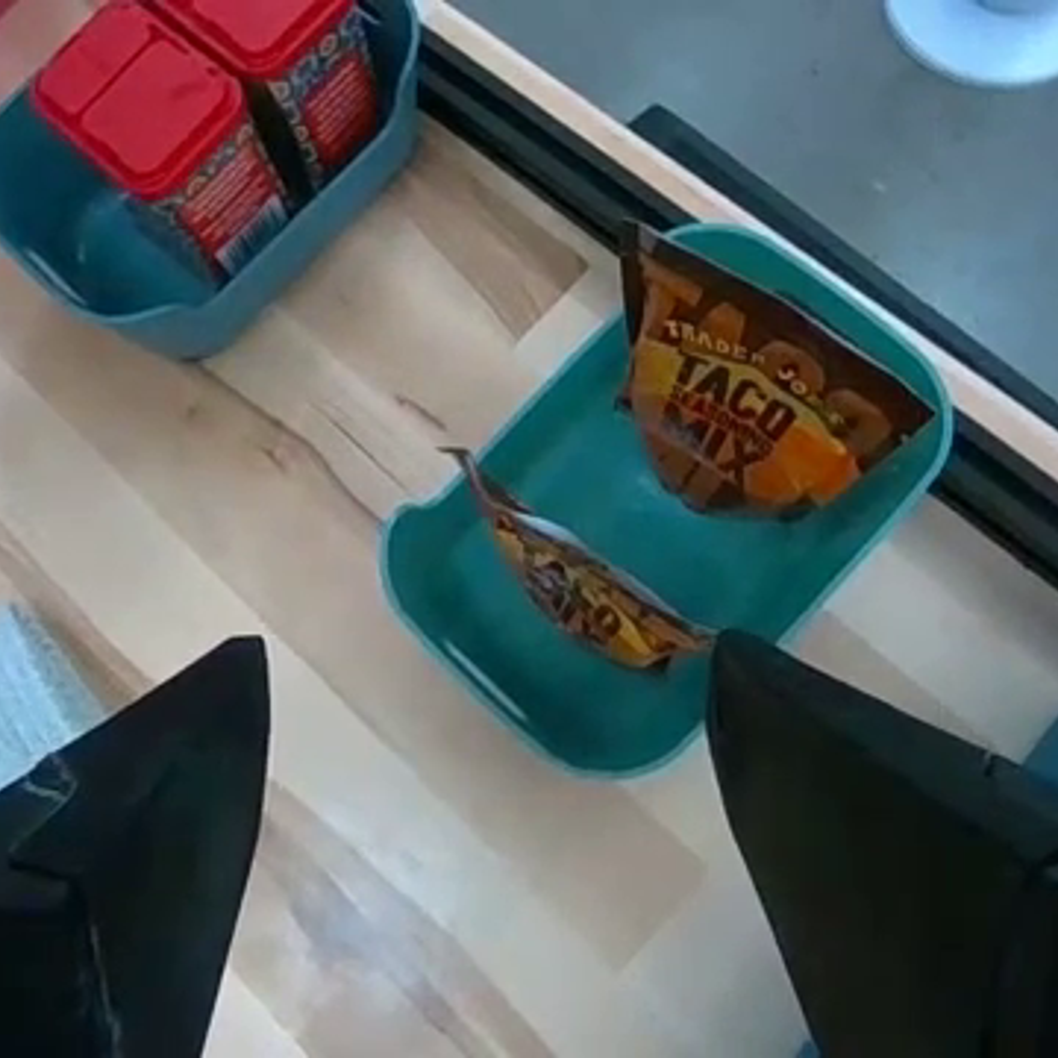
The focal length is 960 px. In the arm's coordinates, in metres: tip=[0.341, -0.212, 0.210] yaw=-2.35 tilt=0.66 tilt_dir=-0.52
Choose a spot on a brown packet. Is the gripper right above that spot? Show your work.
Brown packet: at (771, 412)
Going straight down, the gripper lands at: (567, 748)
Gap right in the picture ≈ 0.056 m
Gap up in the picture ≈ 0.083 m
Picture right, in the arm's axes = (cos(yaw), sin(yaw)) = (cos(-2.35), sin(-2.35)) = (-0.703, -0.711)
Picture up, in the arm's axes = (-sin(yaw), cos(yaw)) = (0.711, -0.703)
Move = gap right × picture right + gap up × picture up = 0.056 × (-0.703, -0.711) + 0.083 × (0.711, -0.703) = (0.020, -0.098) m
Goal = tip + move = (0.341, -0.212) + (0.020, -0.098) = (0.361, -0.310) m
Length of the move = √(0.020² + (-0.098)²) = 0.100 m
Lined up (within 0.02 m)? 0.100 ≥ 0.02, so no
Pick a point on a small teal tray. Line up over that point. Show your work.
Small teal tray: at (747, 571)
Going straight down, the gripper lands at: (567, 748)
Gap right in the picture ≈ 0.058 m
Gap up in the picture ≈ 0.058 m
Picture right, in the arm's axes = (cos(yaw), sin(yaw)) = (cos(-2.35), sin(-2.35)) = (-0.703, -0.711)
Picture up, in the arm's axes = (-sin(yaw), cos(yaw)) = (0.711, -0.703)
Move = gap right × picture right + gap up × picture up = 0.058 × (-0.703, -0.711) + 0.058 × (0.711, -0.703) = (0.000, -0.082) m
Goal = tip + move = (0.341, -0.212) + (0.000, -0.082) = (0.341, -0.294) m
Length of the move = √(0.000² + (-0.082)²) = 0.082 m
Lined up before the move (within 0.02 m)? 0.082 ≥ 0.02, so no
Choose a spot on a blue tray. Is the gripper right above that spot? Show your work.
Blue tray: at (48, 204)
Going straight down, the gripper lands at: (567, 748)
Gap right in the picture ≈ -0.186 m
Gap up in the picture ≈ 0.198 m
Picture right, in the arm's axes = (cos(yaw), sin(yaw)) = (cos(-2.35), sin(-2.35)) = (-0.703, -0.711)
Picture up, in the arm's axes = (-sin(yaw), cos(yaw)) = (0.711, -0.703)
Move = gap right × picture right + gap up × picture up = -0.186 × (-0.703, -0.711) + 0.198 × (0.711, -0.703) = (0.272, -0.007) m
Goal = tip + move = (0.341, -0.212) + (0.272, -0.007) = (0.613, -0.219) m
Length of the move = √(0.272² + (-0.007)²) = 0.272 m
Lined up (within 0.02 m)? 0.272 ≥ 0.02, so no
